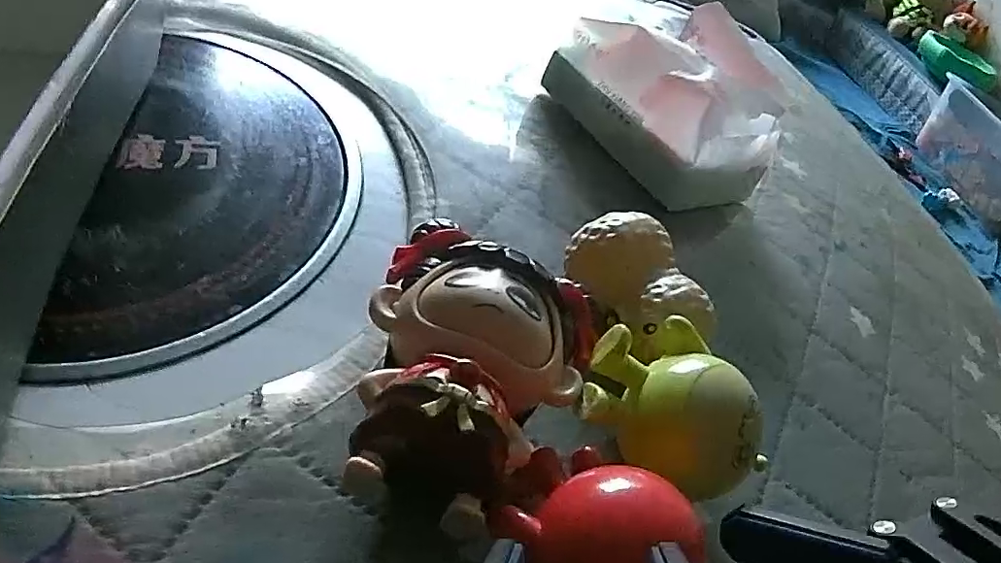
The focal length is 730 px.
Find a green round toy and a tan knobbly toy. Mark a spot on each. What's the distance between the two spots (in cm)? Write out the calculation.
Green round toy: at (694, 409), depth ≈ 22.1 cm
Tan knobbly toy: at (631, 264), depth ≈ 27.1 cm
Difference across the image ≈ 5.5 cm
Depth difference = 27.1 − 22.1 = 5.0 cm
Total distance = √(difference across the image² + depth difference²) = √(5.5² + 5.0²) = 7.4 cm
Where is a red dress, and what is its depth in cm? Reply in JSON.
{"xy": [486, 395], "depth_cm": 19.3}
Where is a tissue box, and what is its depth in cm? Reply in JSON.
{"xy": [660, 110], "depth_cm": 35.2}
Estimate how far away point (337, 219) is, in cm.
27.7
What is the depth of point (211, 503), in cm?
18.2
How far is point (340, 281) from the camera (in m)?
0.257
